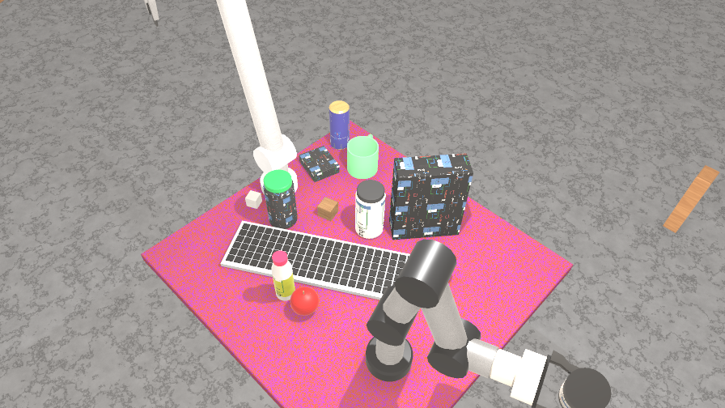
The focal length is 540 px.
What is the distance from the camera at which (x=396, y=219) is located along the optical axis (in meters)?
1.224

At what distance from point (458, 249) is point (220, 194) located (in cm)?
157.5

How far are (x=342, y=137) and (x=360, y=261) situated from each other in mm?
390

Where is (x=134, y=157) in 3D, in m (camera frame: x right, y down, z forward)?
(-1.149, -0.235, 2.707)

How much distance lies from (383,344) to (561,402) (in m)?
0.313

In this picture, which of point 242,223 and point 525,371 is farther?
point 242,223

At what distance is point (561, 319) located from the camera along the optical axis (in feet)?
6.998

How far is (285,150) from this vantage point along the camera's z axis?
1.280 m

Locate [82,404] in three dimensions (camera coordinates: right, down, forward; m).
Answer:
(-0.982, 0.701, 1.880)

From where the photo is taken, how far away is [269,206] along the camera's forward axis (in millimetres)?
1240

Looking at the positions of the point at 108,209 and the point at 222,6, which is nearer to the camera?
the point at 222,6

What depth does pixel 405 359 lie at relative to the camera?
1043mm

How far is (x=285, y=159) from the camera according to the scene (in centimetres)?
128.5

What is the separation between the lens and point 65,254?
230.3cm

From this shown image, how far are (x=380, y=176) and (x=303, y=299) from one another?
45.0 centimetres

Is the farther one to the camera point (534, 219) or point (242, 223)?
point (534, 219)

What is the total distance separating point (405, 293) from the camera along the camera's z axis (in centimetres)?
80.6
